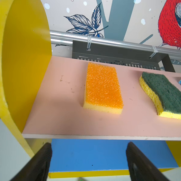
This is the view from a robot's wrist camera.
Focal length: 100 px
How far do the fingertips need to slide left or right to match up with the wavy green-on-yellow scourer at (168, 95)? right 16.7 cm
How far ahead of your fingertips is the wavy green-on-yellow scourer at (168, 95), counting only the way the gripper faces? about 11.7 cm
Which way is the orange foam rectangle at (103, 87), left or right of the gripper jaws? right
